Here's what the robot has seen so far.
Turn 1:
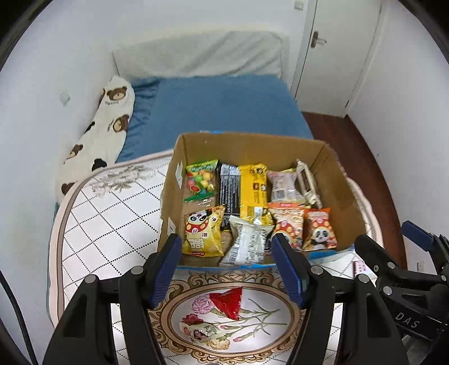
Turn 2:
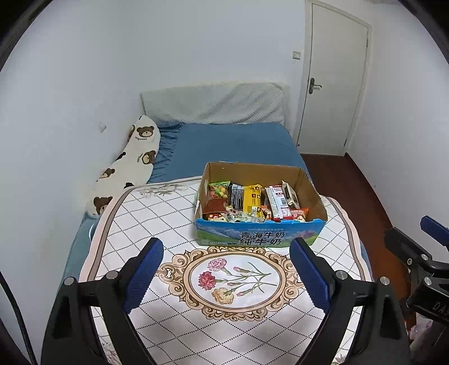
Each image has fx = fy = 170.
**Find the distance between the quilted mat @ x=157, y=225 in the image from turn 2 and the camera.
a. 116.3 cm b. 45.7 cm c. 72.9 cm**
b. 45.7 cm

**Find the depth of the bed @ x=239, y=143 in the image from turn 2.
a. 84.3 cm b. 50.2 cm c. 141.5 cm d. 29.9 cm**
c. 141.5 cm

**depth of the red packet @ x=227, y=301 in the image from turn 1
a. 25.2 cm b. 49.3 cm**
a. 25.2 cm

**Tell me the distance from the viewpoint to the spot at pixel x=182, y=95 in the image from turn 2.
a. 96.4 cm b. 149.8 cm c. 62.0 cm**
b. 149.8 cm

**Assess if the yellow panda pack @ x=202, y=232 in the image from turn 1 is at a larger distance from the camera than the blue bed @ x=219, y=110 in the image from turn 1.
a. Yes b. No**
b. No

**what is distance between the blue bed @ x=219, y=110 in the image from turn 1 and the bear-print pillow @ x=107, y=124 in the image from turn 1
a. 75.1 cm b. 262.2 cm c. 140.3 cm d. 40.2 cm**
a. 75.1 cm

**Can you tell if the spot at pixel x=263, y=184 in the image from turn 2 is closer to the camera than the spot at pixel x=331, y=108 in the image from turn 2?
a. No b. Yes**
b. Yes

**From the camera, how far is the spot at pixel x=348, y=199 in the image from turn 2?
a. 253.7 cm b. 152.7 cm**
b. 152.7 cm

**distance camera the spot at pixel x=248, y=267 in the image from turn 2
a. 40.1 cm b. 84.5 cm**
a. 40.1 cm

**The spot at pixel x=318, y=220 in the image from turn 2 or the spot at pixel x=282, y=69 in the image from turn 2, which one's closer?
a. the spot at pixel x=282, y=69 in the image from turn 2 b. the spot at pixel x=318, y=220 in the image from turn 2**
b. the spot at pixel x=318, y=220 in the image from turn 2

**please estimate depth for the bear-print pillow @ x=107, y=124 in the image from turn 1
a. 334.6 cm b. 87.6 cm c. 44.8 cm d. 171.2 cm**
b. 87.6 cm

